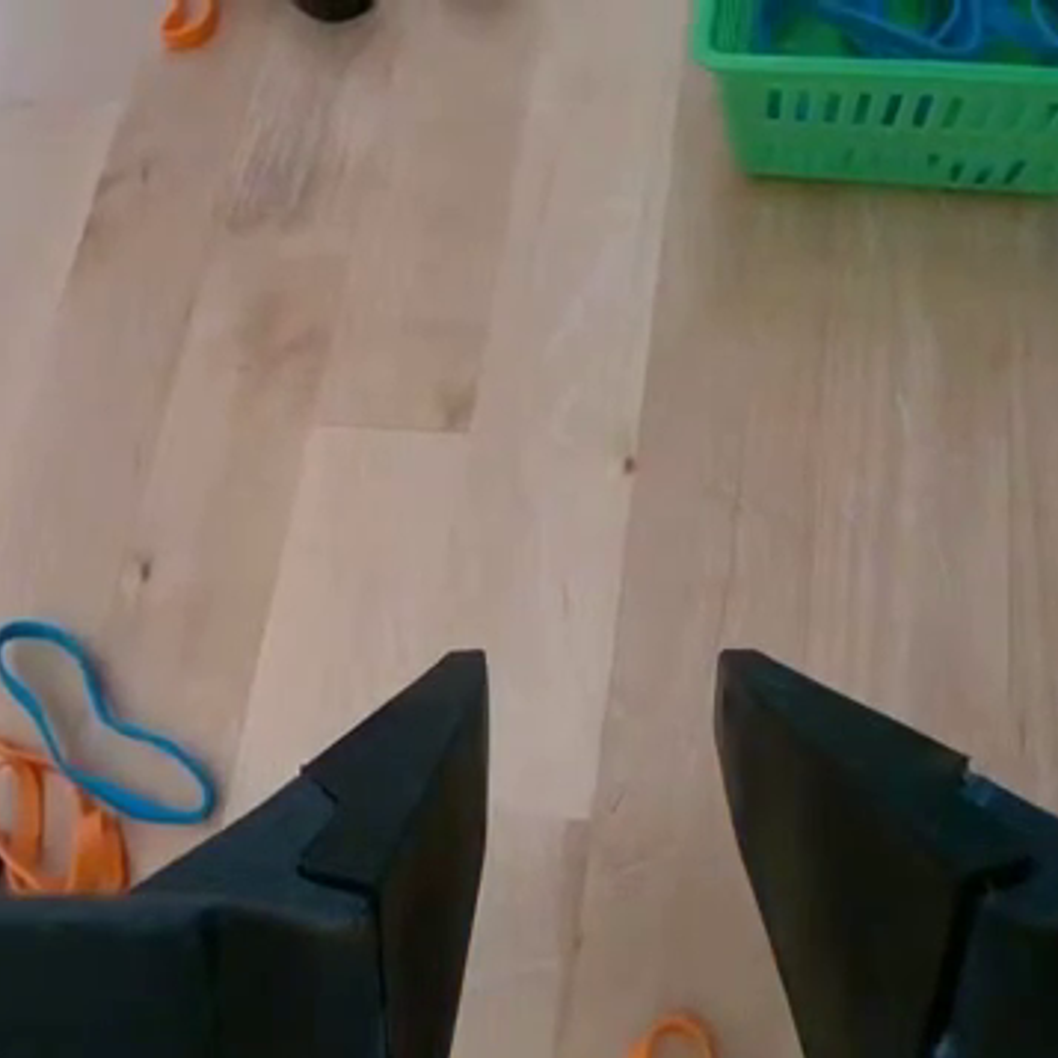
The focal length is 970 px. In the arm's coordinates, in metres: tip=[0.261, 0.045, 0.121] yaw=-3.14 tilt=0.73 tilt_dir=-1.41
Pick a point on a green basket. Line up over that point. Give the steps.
Green basket: pixel (988, 128)
Where the gripper would land: (640, 819)
Gap right in the picture ≈ 0.093 m
Gap up in the picture ≈ 0.155 m
Picture right, in the arm's axes = (cos(yaw), sin(yaw)) = (cos(-3.14), sin(-3.14)) = (-1.000, -0.002)
Picture up, in the arm's axes = (-sin(yaw), cos(yaw)) = (0.002, -1.000)
Move = gap right × picture right + gap up × picture up = 0.093 × (-1.000, -0.002) + 0.155 × (0.002, -1.000) = (-0.093, -0.155) m
Target = tip + move = (0.261, 0.045) + (-0.093, -0.155) = (0.168, -0.110) m
Length of the move = √((-0.093)² + (-0.155)²) = 0.181 m
Lined up before moving (within 0.02 m)? 0.181 ≥ 0.02, so no
